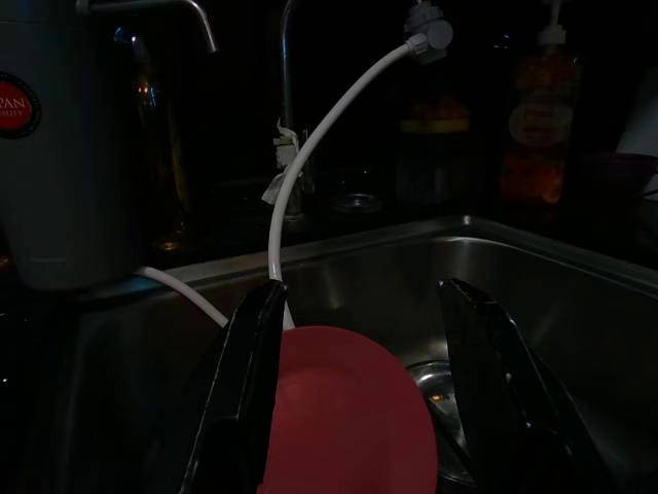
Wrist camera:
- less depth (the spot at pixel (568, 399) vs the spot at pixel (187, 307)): The spot at pixel (568, 399).
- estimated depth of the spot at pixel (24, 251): 14 inches.
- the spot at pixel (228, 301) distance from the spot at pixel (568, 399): 16 inches.
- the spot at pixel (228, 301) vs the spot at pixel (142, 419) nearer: The spot at pixel (142, 419).
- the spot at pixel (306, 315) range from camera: 19 inches.
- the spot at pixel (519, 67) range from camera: 22 inches.
